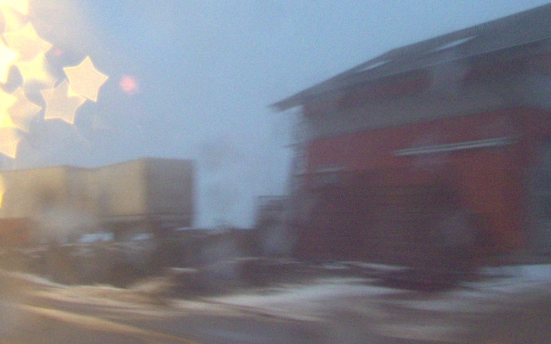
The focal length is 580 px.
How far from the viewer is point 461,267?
34.4ft

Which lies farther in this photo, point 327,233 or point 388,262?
point 327,233

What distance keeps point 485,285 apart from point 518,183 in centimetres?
535

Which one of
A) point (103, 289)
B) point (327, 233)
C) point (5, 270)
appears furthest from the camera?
point (103, 289)

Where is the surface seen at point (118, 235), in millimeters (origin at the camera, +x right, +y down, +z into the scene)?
(-5088, 2000, 18477)

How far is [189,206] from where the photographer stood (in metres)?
18.2

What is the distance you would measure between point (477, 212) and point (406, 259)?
1584mm

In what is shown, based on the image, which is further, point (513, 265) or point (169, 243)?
point (169, 243)

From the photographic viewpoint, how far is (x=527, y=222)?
13567mm

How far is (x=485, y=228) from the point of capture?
10.9 m

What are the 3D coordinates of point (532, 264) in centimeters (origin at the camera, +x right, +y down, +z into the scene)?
(513, 181, 1167)

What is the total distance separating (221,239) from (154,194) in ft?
8.02

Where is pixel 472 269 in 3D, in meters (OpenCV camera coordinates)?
(3.35, 1.61, 9.90)

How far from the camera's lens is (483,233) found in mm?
10625

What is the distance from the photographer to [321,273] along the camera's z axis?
31.9 ft

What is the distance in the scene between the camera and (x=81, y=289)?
14528mm

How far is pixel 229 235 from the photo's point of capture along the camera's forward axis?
17633 mm

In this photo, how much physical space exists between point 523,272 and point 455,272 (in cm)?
184

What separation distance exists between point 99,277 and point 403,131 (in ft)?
30.4

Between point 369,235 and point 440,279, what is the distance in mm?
2761

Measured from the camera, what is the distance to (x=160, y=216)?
17387 millimetres

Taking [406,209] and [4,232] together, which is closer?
[406,209]

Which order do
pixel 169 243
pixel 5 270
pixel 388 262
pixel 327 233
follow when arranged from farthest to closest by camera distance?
pixel 169 243, pixel 5 270, pixel 327 233, pixel 388 262
